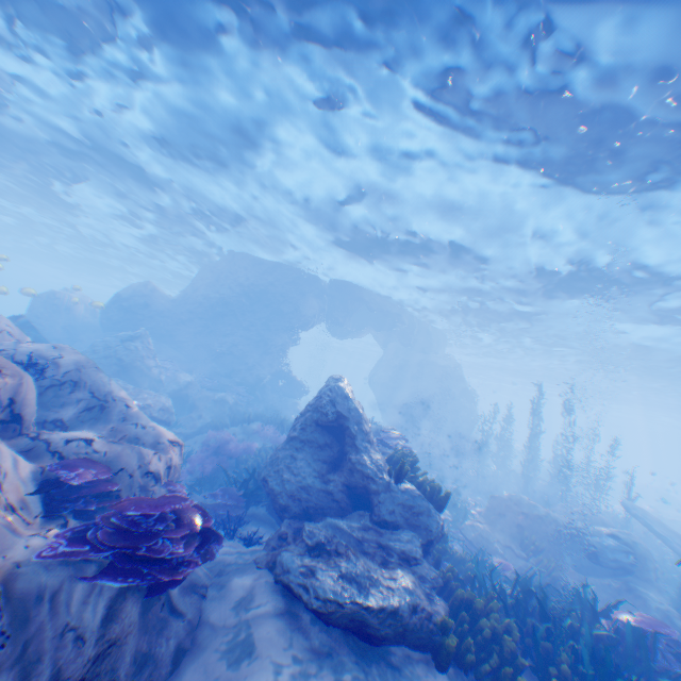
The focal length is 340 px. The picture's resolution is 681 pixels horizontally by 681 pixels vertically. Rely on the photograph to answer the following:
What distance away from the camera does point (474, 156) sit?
36.5 feet

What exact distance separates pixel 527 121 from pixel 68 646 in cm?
1353

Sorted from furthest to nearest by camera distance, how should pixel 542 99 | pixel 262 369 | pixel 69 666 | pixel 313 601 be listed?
pixel 262 369
pixel 542 99
pixel 313 601
pixel 69 666

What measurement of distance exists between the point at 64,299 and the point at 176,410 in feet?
36.2

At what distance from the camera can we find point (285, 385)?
2772cm

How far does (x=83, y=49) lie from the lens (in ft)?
35.2

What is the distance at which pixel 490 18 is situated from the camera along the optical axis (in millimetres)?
7312

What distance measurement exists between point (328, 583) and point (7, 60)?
19.0 meters

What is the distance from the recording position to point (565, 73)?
26.3 feet

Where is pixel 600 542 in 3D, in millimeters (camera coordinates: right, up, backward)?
(8429, -6533, -11031)

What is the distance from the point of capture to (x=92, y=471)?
18.0 feet

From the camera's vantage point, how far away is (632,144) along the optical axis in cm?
934

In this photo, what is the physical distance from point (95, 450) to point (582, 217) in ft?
53.5

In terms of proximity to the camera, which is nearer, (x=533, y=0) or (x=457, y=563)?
(x=533, y=0)

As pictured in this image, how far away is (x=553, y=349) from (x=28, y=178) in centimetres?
4143

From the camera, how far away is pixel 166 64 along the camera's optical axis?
1052 centimetres

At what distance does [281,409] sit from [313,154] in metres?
17.9

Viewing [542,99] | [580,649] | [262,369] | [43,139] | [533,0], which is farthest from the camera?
[262,369]

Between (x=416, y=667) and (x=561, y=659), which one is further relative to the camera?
(x=561, y=659)

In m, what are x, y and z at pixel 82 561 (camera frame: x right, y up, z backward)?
(-2.99, -2.56, -3.95)

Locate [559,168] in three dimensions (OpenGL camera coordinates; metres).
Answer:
(6.91, 5.43, -10.76)

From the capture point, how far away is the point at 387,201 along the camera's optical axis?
14.7 m
